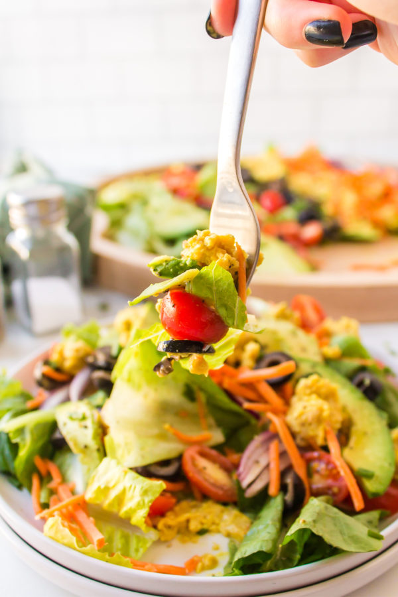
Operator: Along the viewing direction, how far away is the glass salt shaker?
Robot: roughly 597 millimeters
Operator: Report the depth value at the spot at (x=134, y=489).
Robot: roughly 391 millimeters
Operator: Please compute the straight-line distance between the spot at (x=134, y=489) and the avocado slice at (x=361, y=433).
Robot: roughly 109 millimeters
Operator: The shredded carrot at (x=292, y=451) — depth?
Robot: roughly 409 millimeters
